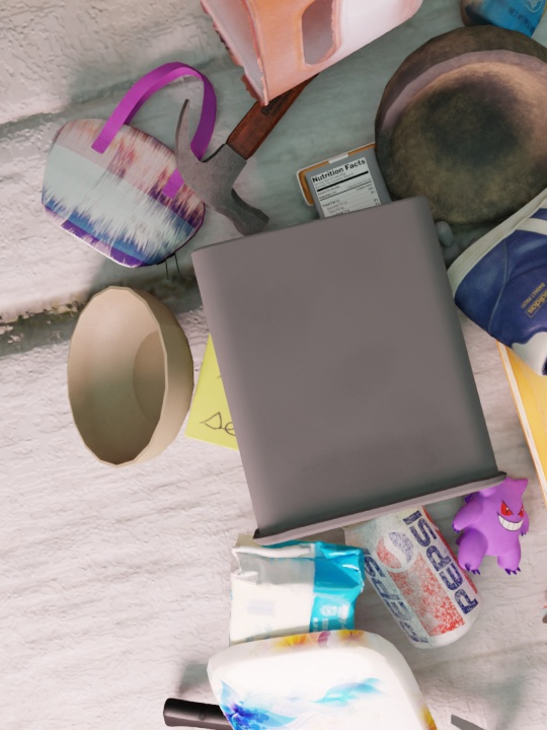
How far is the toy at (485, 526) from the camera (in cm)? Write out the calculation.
Edges: (507, 477), (507, 574)
Physical span ≈ 8.8 cm
Span in pixels = 574 - 477 = 97 px
Focal length ≈ 930 px
Depth = focal length × physical span / span in pixels = 930 × 8.8 / 97 = 84.4 cm
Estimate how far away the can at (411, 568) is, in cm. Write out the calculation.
Edges: (378, 517), (457, 639)
Physical span ≈ 13.2 cm
Span in pixels = √((457 - 378)² + (639 - 517)²) = 145 px
Depth = focal length × physical span / span in pixels = 930 × 13.2 / 145 = 84.7 cm
